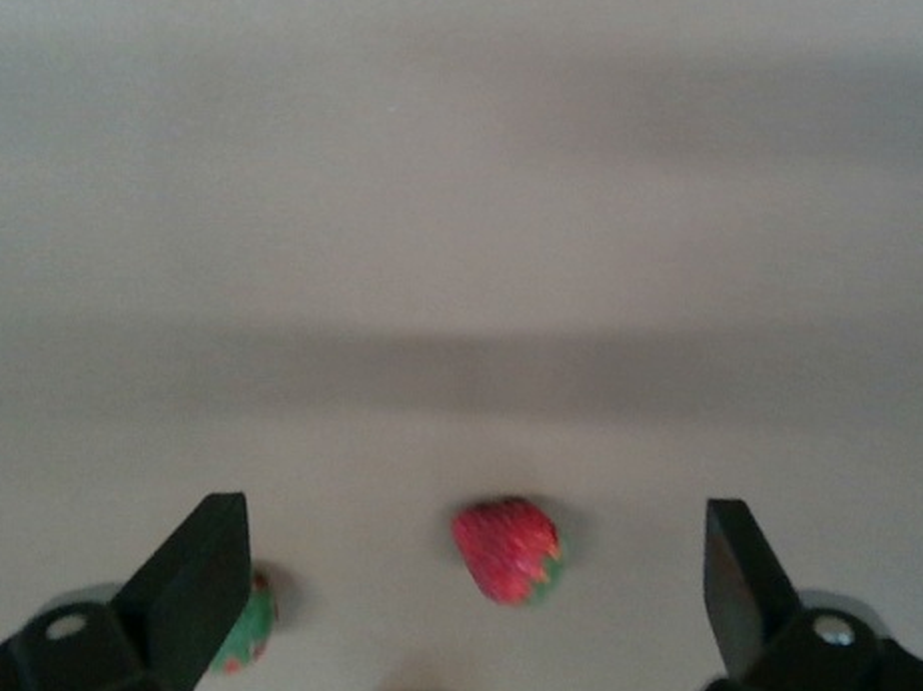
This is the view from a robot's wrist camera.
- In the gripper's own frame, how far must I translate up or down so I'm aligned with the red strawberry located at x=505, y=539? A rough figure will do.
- The up/down offset of the red strawberry located at x=505, y=539 from the tool axis, in the gripper's own frame, is 2 inches down.
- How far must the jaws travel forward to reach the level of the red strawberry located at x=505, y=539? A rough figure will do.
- Counting only the direction the gripper points, the red strawberry located at x=505, y=539 is ahead of the jaw tips by 3 inches.
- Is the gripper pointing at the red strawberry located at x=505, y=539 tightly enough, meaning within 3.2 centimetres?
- Nope.
